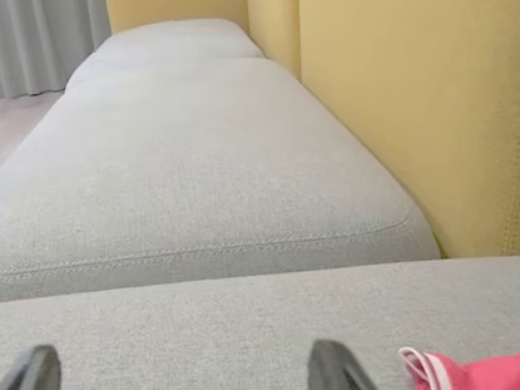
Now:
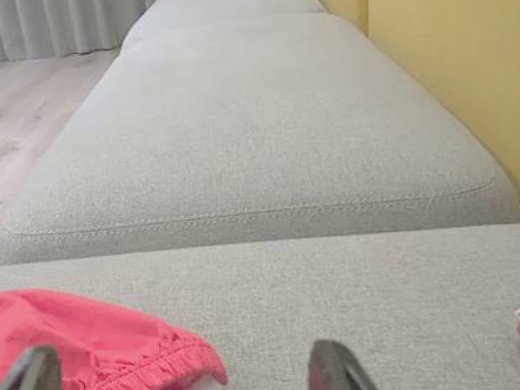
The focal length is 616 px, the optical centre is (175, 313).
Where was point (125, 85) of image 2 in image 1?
[61, 128]
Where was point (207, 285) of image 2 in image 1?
[115, 328]
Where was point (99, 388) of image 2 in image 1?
out of view
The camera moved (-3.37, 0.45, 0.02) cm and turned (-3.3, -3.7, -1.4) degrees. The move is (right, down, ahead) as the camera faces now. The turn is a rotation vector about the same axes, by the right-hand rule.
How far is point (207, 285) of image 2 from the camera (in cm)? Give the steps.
Match in image 1: (115, 328)
Lens distortion: small
With the camera's turn undone = (115, 328) rotated by (3.3, 3.7, 1.4) degrees = (155, 292)
Disparity in x = 155 - 207 = -52 px
Pixels from centre = 155 - 175 = -20 px
Depth = (focal length × move right - pixels from centre × move ahead) / disparity = (616 × (-3.37) - (-20) × 0.02) / (-52) = (-2075.92 - (-0.4)) / (-52) = -2075.52 / (-52) = 39.9 cm
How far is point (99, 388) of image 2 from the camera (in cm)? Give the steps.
Match in image 1: out of view, so can't triangulate
Depth by eye ≈ 26.4 cm
